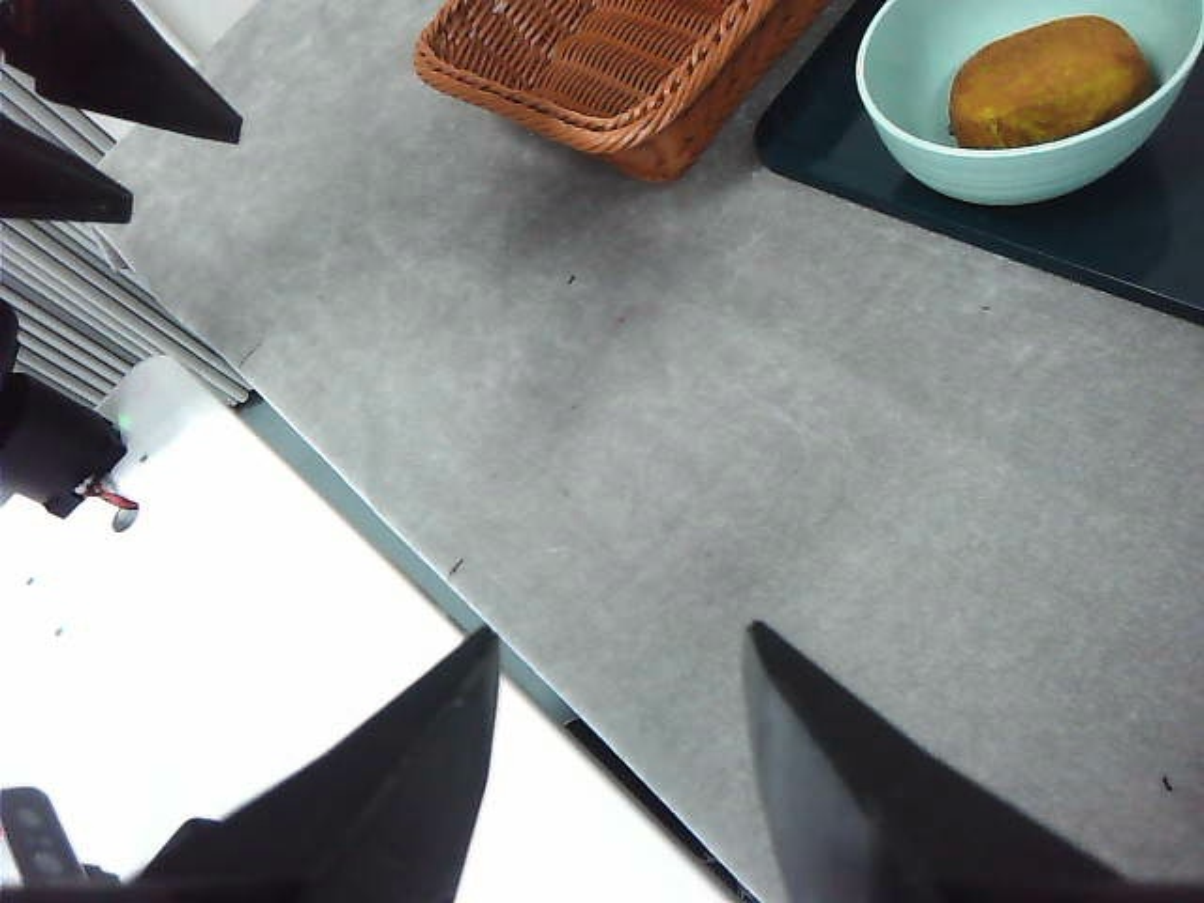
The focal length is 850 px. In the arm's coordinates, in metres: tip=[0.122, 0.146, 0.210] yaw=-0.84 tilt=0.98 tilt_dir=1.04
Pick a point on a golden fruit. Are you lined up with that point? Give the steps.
Golden fruit: pixel (1050, 79)
Spot straight below the gripper: (866, 827)
Gap right in the image ≈ 0.113 m
Gap up in the image ≈ 0.246 m
Image right, in the arm's axes = (cos(yaw), sin(yaw)) = (cos(-0.84), sin(-0.84)) = (0.667, -0.745)
Image up, in the arm's axes = (-sin(yaw), cos(yaw)) = (0.745, 0.667)
Move = gap right × image right + gap up × image up = 0.113 × (0.667, -0.745) + 0.246 × (0.745, 0.667) = (0.259, 0.080) m
Goal = tip + move = (0.122, 0.146) + (0.259, 0.080) = (0.381, 0.226) m
Distance to move = √(0.259² + 0.080²) = 0.271 m
Lined up (within 0.02 m)? 0.271 ≥ 0.02, so no
